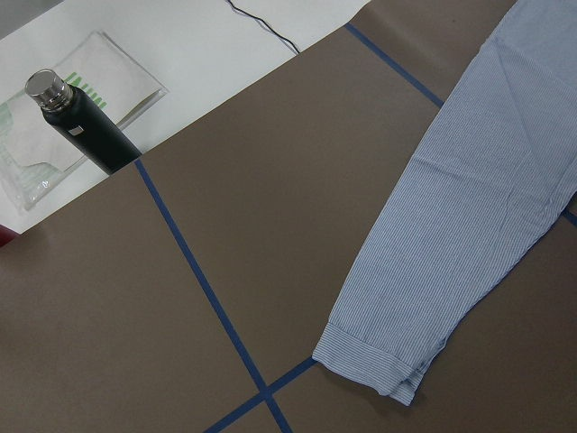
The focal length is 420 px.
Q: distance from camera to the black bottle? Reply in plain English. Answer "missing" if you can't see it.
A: The distance from the camera to the black bottle is 62.3 centimeters.
